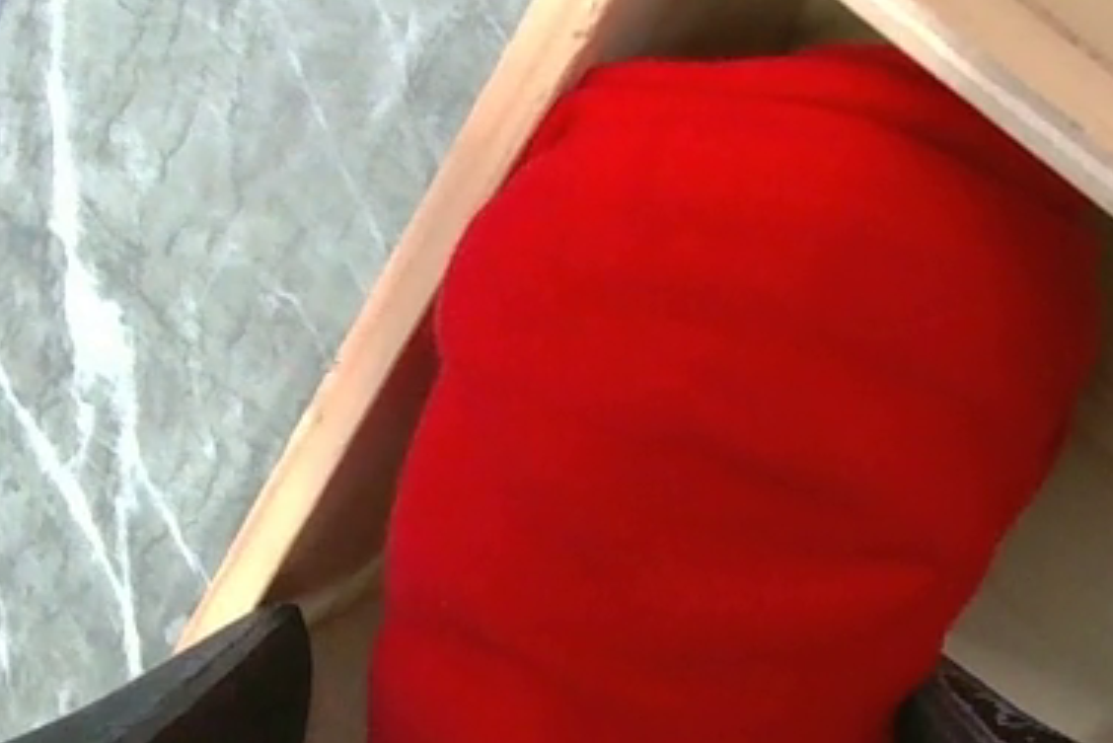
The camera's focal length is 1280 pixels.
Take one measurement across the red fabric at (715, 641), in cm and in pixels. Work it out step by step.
Actual size: about 4.8 cm
Endpoints: (389, 553), (903, 693)
Apparent size = sqrt((903 - 389)^2 + (693 - 553)^2) = 533 px
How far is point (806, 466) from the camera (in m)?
0.10
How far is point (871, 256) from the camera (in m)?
0.10
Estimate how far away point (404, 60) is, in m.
0.17
